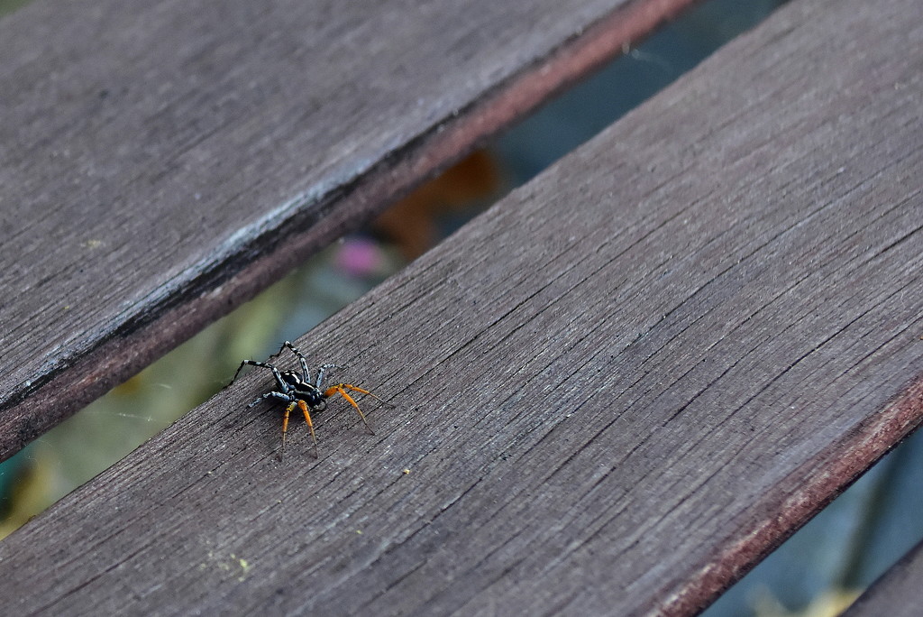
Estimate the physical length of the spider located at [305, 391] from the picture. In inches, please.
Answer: close to 0.8 in
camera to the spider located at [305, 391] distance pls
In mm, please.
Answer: The depth is 175 mm.
